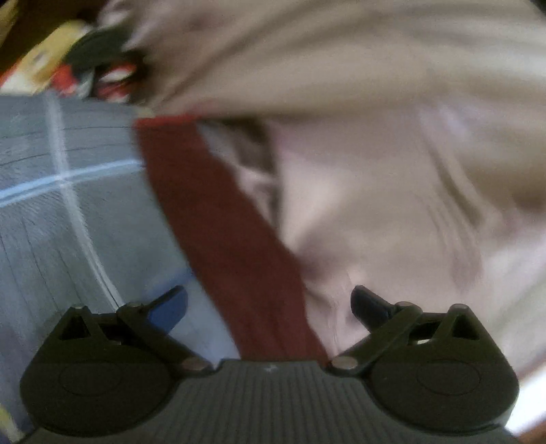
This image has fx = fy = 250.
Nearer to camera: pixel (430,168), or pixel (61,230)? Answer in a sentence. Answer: In the depth comparison of pixel (430,168) and pixel (61,230), the closer one is pixel (61,230).
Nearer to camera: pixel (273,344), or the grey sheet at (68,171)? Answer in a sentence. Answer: In the depth comparison of pixel (273,344) and the grey sheet at (68,171), the closer one is the grey sheet at (68,171).
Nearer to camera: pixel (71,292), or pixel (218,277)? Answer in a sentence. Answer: In the depth comparison of pixel (71,292) and pixel (218,277), the closer one is pixel (71,292).
